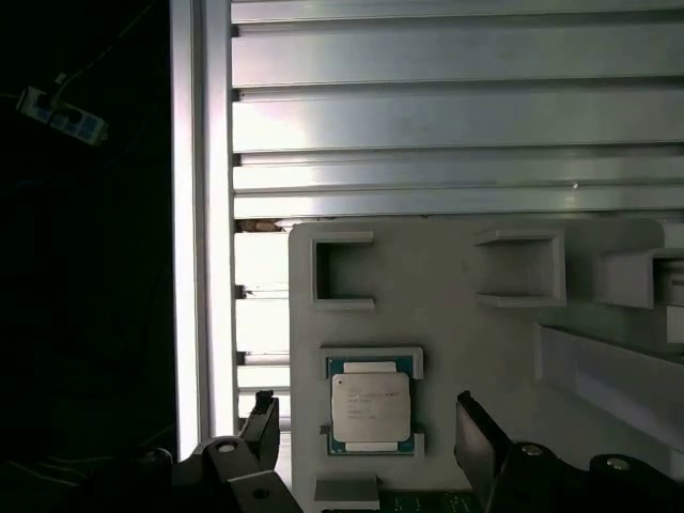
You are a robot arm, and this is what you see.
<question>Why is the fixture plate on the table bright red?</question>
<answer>It isn't red; it's grey.</answer>
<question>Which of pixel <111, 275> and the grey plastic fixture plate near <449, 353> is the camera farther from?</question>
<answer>Pixel <111, 275></answer>
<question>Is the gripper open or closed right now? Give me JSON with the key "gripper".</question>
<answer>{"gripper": "open"}</answer>
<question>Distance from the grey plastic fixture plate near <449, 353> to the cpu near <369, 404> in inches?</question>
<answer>~2.2 inches</answer>
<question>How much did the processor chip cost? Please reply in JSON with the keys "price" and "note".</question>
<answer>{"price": null, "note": "The photo can't show what the chip cost."}</answer>
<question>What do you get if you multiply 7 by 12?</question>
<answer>84</answer>
